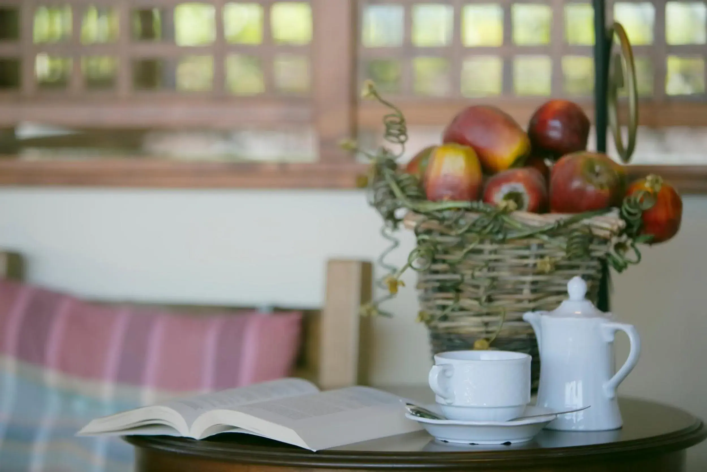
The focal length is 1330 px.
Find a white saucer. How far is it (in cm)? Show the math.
Position in the image: (487, 428)
Edges: (406, 417), (556, 417)
Size in the image = 556 − 406 = 150 px
Actual size ≈ 14.4 cm
Depth = focal length × actual size / size in the image = 1330 × 14.4 / 150 = 127.7 cm
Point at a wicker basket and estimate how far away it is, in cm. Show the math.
Position in the image: (505, 279)
Edges: (422, 308), (623, 226)
Size in the image = √((623 − 422)² + (308 − 226)²) = 217 px
Actual size ≈ 23.9 cm
Depth = focal length × actual size / size in the image = 1330 × 23.9 / 217 = 146.5 cm
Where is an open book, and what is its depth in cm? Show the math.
Position in the image: (271, 415)
Edges: (78, 432), (403, 412)
Size in the image = √((403 − 78)² + (432 − 412)²) = 326 px
Actual size ≈ 33.2 cm
Depth = focal length × actual size / size in the image = 1330 × 33.2 / 326 = 135.4 cm
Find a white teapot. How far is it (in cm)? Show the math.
Position in the image: (581, 361)
Edges: (570, 281), (590, 429)
Size in the image = √((590 − 570)² + (429 − 281)²) = 149 px
Actual size ≈ 15.2 cm
Depth = focal length × actual size / size in the image = 1330 × 15.2 / 149 = 135.7 cm
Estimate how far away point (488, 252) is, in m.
1.441
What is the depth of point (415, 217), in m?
1.460
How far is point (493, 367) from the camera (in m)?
1.261
